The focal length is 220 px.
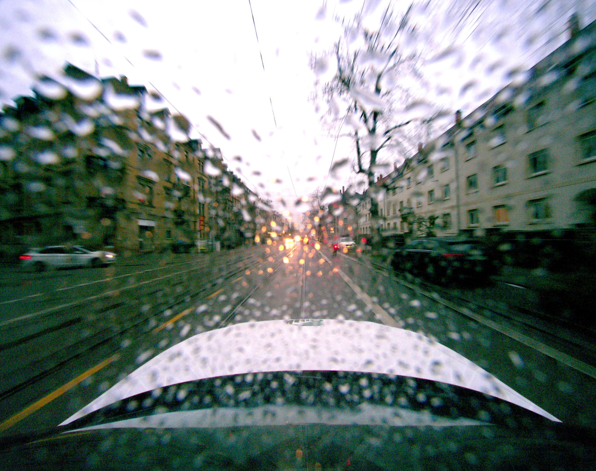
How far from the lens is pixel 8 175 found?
91.6ft

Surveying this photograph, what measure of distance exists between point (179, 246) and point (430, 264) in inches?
1068

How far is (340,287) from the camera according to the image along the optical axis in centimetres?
669

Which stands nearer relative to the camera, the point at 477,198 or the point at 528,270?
the point at 528,270

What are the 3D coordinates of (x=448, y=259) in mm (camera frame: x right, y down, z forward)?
(4490, 715, 6584)

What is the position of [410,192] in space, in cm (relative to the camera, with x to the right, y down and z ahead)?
(1574, -589, 3095)

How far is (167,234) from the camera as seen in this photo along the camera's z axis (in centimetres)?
2899

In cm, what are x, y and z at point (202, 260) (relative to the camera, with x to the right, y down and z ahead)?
(-839, 214, 1997)

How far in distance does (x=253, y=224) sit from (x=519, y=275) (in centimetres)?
4490

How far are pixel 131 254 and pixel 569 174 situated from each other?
33.3 m

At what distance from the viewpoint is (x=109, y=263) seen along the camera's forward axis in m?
16.0

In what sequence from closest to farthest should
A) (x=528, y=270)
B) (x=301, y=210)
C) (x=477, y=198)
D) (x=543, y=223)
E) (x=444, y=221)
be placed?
(x=528, y=270) → (x=543, y=223) → (x=477, y=198) → (x=444, y=221) → (x=301, y=210)

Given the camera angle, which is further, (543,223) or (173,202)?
(173,202)

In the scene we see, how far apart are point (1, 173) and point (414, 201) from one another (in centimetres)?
5191

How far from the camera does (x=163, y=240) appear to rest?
90.1 feet

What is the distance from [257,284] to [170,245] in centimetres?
2575

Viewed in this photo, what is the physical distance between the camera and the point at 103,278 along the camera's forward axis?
417 inches

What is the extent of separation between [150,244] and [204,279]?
20.8 metres

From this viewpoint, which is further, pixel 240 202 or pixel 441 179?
pixel 240 202

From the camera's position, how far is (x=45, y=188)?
23498mm

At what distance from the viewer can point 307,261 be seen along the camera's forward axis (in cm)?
1469

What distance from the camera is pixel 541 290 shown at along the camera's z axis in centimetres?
408

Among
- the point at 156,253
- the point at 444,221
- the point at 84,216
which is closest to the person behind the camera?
the point at 84,216
